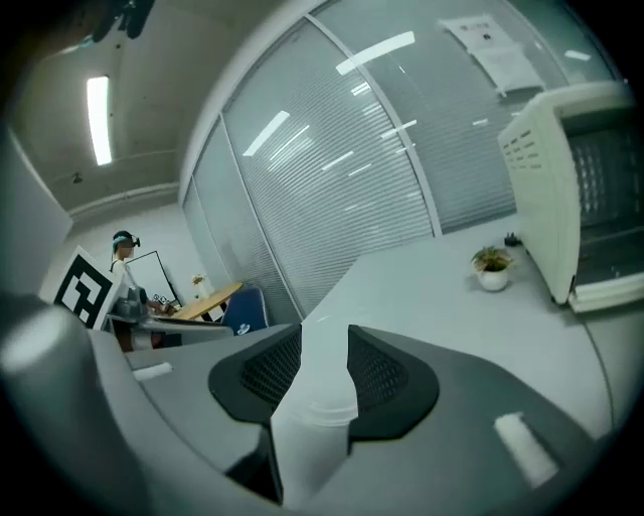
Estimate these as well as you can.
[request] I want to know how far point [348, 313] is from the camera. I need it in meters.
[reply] 0.345
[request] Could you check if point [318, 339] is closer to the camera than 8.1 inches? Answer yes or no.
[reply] no
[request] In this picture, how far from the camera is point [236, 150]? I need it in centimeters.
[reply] 100.1
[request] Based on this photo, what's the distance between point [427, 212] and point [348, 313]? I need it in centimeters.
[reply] 55.0
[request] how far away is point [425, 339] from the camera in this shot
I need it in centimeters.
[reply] 19.1
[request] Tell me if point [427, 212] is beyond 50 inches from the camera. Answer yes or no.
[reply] no
